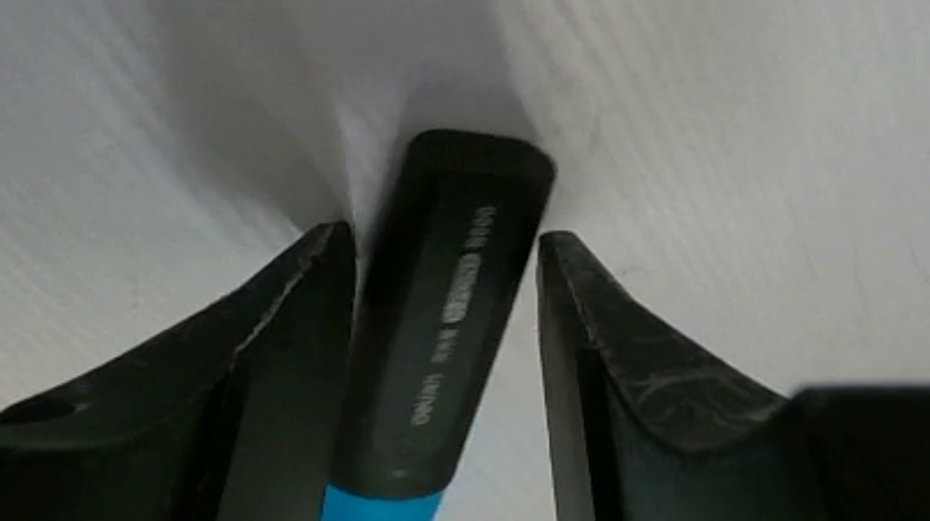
Question: Which way, and how far, should the hand shift sideways to be centered on the blue highlighter at (471, 192) in mm?
Answer: 5 mm right

